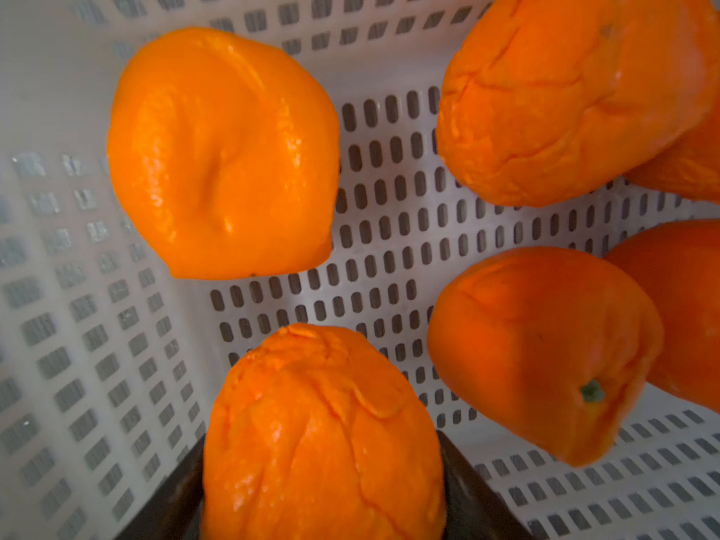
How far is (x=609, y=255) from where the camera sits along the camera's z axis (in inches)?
6.04

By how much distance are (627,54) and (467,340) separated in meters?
0.085

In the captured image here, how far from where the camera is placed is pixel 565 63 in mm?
84

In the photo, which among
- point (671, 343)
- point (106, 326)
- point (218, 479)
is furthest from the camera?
point (671, 343)

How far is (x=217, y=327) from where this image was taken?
0.477 feet

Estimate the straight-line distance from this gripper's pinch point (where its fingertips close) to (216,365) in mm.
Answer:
85

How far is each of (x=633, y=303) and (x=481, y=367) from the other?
1.99 inches

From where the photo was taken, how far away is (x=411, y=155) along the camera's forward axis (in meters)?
0.143

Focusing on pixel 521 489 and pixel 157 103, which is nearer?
pixel 157 103

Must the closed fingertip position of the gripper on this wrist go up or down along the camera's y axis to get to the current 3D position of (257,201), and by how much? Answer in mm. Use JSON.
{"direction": "up", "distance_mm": 68}

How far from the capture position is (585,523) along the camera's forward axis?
153mm

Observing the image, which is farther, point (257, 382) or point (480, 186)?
point (480, 186)

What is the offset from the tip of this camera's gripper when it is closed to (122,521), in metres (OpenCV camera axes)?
(-0.071, 0.030, 0.000)

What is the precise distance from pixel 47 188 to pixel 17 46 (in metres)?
0.033

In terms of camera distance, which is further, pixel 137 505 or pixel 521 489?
pixel 521 489

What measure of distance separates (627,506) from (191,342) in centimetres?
22.0

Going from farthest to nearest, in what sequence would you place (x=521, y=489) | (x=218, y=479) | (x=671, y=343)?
(x=521, y=489) → (x=671, y=343) → (x=218, y=479)

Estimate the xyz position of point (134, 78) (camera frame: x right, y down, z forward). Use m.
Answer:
(-0.054, -0.042, 0.066)

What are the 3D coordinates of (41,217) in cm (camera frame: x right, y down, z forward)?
(-9.2, -1.4, 7.6)

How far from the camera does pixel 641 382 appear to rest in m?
0.107

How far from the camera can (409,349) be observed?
0.168m

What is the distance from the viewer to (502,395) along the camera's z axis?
111 mm

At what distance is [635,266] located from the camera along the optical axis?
138mm

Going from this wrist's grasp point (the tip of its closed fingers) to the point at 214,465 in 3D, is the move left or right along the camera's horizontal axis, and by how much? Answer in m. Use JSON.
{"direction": "left", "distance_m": 0.023}

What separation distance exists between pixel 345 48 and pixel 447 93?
0.140ft

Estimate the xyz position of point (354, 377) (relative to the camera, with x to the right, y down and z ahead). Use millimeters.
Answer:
(-2, 26, 78)

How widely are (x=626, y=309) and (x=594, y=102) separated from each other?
61 mm
